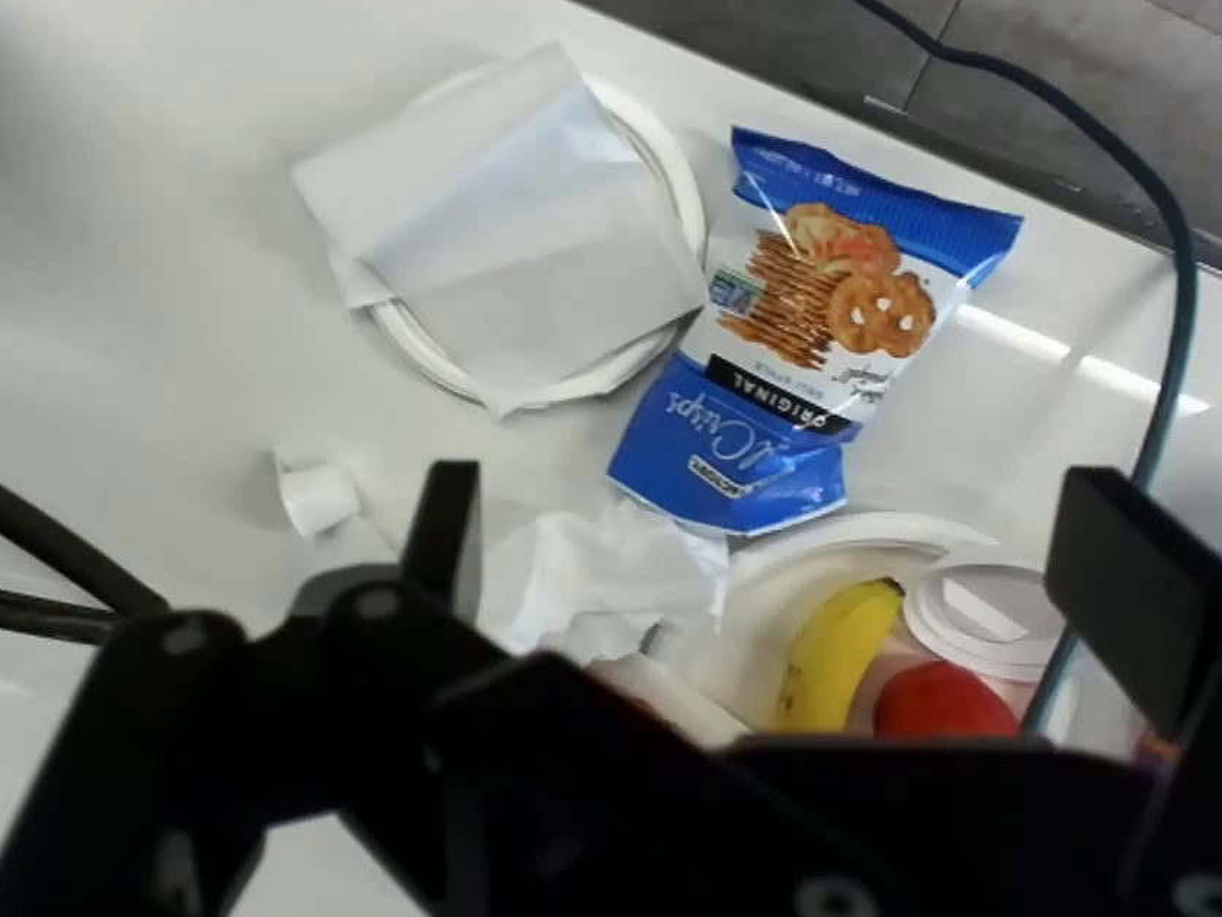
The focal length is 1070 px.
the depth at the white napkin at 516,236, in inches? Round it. ~18 in
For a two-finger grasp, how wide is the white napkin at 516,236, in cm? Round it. ~13 cm
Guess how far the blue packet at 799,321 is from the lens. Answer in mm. ~444 mm
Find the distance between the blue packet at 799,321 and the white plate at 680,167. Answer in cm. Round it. ~8 cm
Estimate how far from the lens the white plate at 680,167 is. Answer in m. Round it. ~0.46 m
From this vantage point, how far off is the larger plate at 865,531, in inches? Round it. ~20 in
